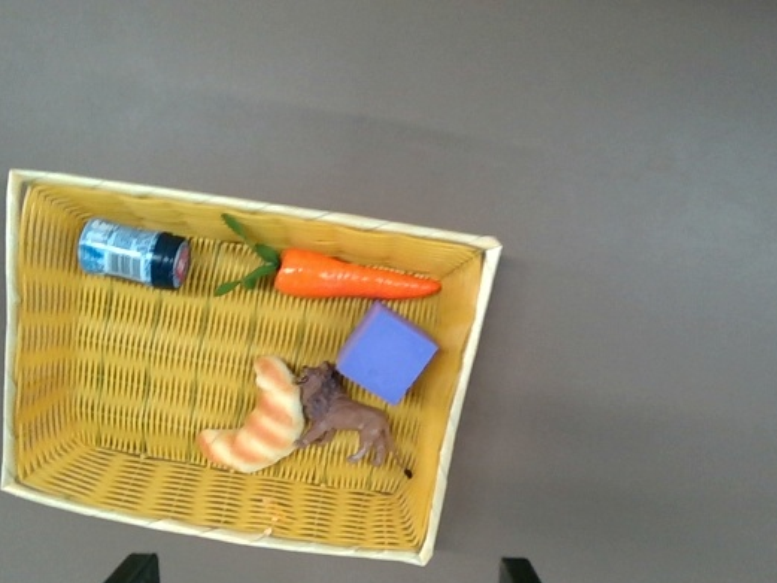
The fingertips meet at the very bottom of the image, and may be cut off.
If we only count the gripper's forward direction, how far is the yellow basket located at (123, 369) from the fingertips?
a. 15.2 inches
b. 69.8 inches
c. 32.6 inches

a

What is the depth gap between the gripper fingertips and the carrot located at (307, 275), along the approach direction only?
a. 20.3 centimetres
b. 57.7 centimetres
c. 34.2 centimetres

c

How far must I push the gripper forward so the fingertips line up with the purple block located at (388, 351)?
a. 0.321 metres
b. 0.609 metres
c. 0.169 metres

a

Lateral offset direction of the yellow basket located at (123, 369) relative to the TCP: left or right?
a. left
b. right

a

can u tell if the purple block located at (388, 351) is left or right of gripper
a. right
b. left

a

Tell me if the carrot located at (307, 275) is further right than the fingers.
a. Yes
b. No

b

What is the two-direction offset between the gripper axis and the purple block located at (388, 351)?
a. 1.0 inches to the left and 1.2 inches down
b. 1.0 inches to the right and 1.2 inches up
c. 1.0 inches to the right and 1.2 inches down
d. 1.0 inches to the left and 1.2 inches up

b

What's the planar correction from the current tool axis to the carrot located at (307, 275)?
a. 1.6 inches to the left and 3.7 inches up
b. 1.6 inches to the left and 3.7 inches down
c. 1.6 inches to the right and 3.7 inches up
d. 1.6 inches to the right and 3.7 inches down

a

